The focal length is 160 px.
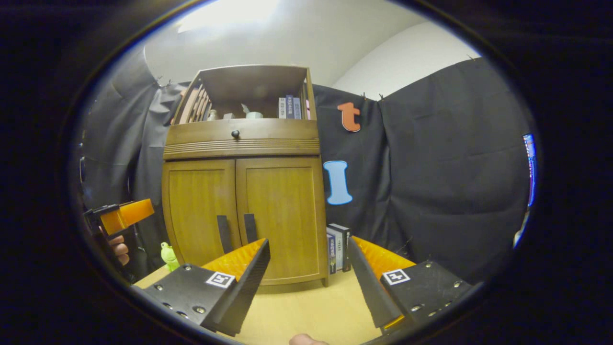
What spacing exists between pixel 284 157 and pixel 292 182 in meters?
0.09

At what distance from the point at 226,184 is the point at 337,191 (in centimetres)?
76.7

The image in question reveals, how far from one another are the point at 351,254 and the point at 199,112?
94.7 centimetres

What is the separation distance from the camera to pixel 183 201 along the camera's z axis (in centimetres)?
38.3

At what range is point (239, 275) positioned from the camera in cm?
7.7

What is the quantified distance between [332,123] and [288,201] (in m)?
0.90

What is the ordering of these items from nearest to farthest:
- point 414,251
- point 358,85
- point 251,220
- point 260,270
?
point 260,270
point 251,220
point 414,251
point 358,85

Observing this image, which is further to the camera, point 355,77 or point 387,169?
point 355,77

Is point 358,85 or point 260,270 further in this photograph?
point 358,85

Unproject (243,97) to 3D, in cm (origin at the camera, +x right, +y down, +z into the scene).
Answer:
(-42.7, -59.4, 83.5)

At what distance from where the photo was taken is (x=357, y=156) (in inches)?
44.08

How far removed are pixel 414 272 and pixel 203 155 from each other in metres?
0.55

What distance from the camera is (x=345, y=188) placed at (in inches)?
41.56

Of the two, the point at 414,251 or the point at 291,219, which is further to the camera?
the point at 414,251

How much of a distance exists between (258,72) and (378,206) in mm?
1296

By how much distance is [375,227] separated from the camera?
1062mm

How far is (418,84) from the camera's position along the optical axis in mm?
752

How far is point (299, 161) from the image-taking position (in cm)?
49.7

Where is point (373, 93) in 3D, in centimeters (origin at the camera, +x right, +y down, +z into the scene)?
(69.2, -97.8, 128.4)

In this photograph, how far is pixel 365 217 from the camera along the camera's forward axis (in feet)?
3.53

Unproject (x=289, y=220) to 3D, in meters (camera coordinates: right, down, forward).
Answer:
(-0.058, 0.162, 0.476)

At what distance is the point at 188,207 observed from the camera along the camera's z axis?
15.22 inches

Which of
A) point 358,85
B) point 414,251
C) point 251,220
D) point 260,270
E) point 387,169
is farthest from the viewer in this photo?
point 358,85
